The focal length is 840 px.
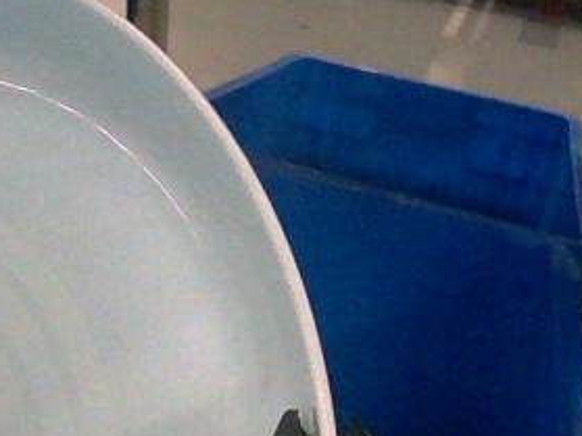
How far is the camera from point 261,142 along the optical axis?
0.897m

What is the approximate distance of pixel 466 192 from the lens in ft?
3.214

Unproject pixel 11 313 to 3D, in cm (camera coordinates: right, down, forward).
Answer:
(-4.5, 1.5, 13.1)

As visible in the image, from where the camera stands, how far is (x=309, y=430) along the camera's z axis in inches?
3.61

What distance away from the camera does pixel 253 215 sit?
100 mm

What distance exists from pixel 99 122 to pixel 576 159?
717 mm

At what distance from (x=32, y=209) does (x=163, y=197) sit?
0.025 m

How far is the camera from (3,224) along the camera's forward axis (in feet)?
0.443

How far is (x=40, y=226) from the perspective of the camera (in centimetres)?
13.3

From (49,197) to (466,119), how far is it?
0.865 m

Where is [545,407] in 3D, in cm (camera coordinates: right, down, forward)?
(11.4, 8.7, 38.4)

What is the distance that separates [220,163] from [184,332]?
0.028 metres

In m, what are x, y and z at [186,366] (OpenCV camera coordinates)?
(-0.015, 0.021, 0.118)

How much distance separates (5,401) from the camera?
0.126m

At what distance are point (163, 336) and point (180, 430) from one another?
0.014 metres

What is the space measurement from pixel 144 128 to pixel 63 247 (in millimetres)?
24

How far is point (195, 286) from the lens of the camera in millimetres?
119

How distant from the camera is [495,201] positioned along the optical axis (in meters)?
0.972
